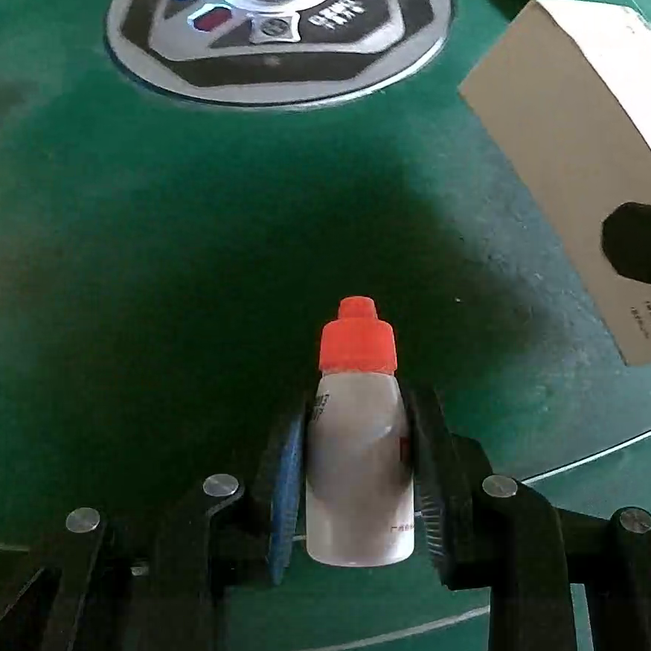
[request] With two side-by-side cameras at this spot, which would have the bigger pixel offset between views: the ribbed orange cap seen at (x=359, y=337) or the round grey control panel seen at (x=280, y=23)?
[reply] The ribbed orange cap.
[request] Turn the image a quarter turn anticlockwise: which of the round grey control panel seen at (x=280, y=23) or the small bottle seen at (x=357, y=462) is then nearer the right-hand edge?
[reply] The small bottle.
